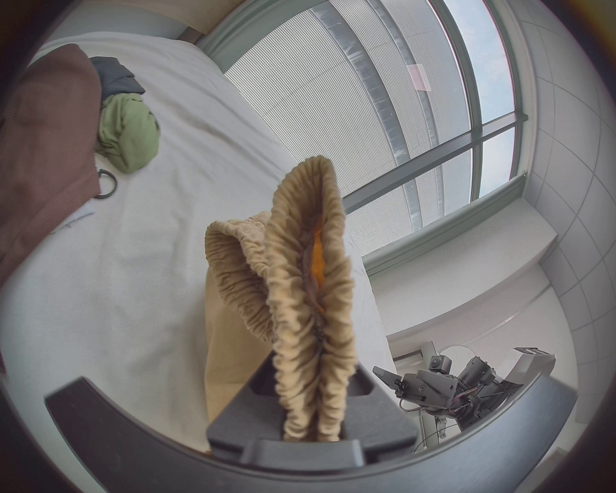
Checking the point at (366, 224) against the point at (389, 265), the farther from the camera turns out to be the point at (389, 265).
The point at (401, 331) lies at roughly 164 cm from the camera.
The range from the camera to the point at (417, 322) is 156 cm.
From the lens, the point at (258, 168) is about 45 cm away.
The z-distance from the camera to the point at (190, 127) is 26 cm.
